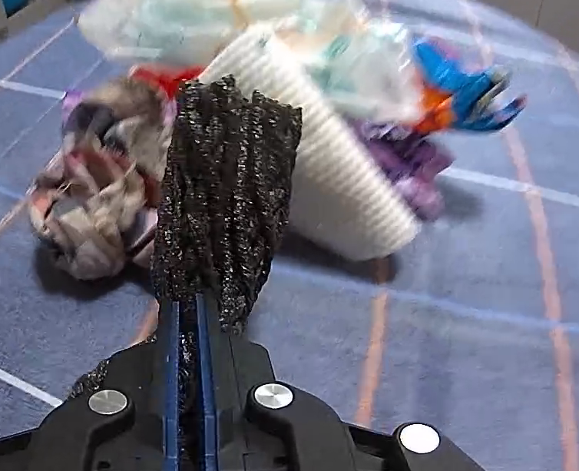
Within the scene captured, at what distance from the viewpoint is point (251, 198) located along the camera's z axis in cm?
13.1

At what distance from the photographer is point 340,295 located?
0.20 metres

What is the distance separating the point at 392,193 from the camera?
7.61 inches

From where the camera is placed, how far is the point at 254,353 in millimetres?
98

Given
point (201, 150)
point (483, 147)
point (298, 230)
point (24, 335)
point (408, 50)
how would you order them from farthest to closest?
point (483, 147), point (298, 230), point (408, 50), point (24, 335), point (201, 150)

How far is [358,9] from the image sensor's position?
0.18 metres

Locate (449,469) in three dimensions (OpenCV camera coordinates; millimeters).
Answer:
(26, 36, 64)

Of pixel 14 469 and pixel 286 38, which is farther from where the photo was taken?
pixel 286 38

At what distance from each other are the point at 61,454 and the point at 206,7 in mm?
183

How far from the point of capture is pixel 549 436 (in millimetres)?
156

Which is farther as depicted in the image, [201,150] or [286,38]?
[286,38]

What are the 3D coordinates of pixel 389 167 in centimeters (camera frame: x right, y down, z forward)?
(4.9, -3.1, 22.2)

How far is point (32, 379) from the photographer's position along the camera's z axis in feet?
0.50

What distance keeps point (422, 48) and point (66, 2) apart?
7.436 feet

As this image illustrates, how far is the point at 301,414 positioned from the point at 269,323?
4.52 inches

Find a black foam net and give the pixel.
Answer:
[227,185]

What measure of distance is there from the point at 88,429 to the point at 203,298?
5.7cm

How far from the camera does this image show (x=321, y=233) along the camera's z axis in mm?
205
